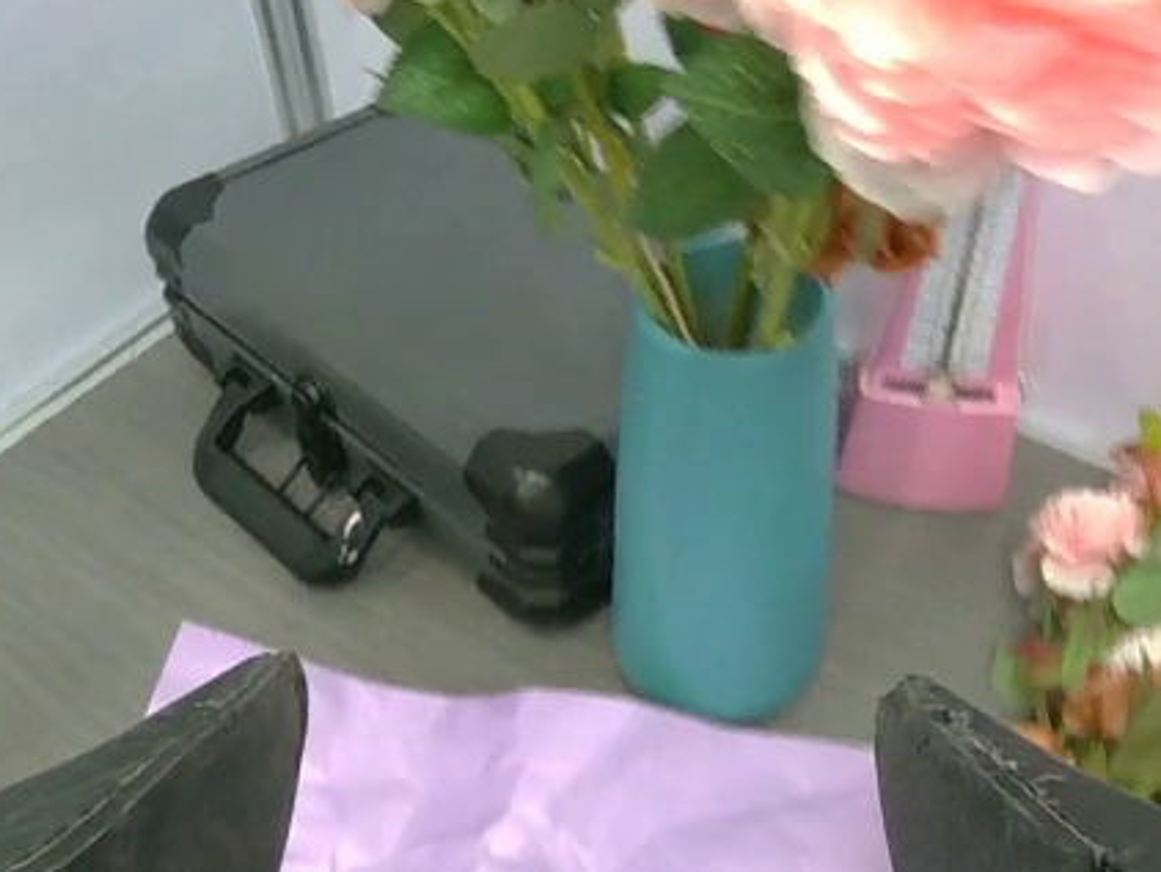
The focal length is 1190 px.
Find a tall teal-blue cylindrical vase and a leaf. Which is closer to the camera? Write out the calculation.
Tall teal-blue cylindrical vase: pixel (724, 436), depth ~ 42.5 cm
Leaf: pixel (433, 89), depth ~ 32.4 cm
Compare the depths: 32.4 < 42.5
Answer: leaf
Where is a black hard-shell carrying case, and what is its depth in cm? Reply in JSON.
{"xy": [400, 317], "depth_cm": 59.0}
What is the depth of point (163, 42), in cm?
75.4
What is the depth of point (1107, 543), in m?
0.558
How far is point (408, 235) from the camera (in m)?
0.637
